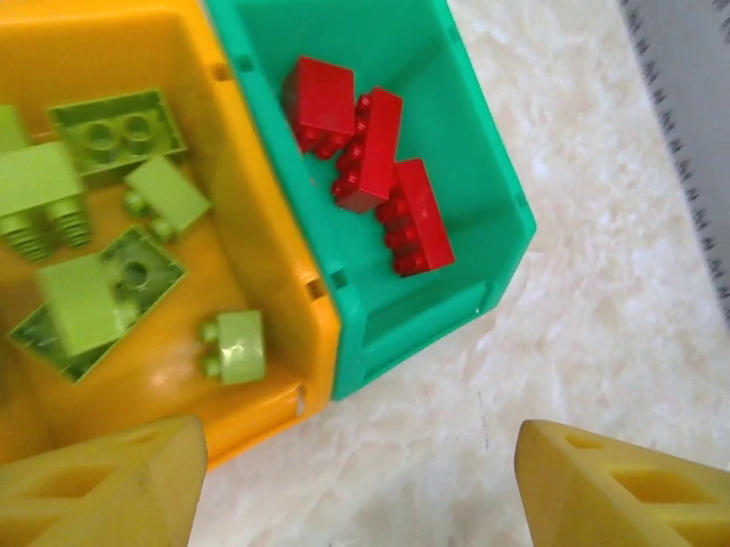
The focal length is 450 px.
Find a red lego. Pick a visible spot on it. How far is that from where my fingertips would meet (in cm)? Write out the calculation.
Where the fingertips would meet: pixel (361, 440), depth ≈ 9.4 cm
Red lego: pixel (363, 185), depth ≈ 23.6 cm
Forward = object depth - fingertip depth = 23.6 - 9.4 = 14.2 cm
Right of the fingertips ≈ 0.2 cm
Down from the fingertips ≈ -8.3 cm
Total distance = √(forward² + right² + down²) = √(14.2² + 0.2² + (-8.3)²) = 16.4 cm
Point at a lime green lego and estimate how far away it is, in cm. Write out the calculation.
Pixel: (161, 190)
Opposite edges: (133, 171), (189, 226)
Size in the image = √((189 - 133)² + (226 - 171)²) = 78 px
Real size ≈ 3.2 cm
Depth = focal length × real size / size in the image = 450 × 3.2 / 78 = 18.5 cm
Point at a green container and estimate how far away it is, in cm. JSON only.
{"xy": [402, 46], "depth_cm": 24.2}
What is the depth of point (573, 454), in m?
0.074
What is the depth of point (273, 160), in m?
0.170
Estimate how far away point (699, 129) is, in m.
0.484
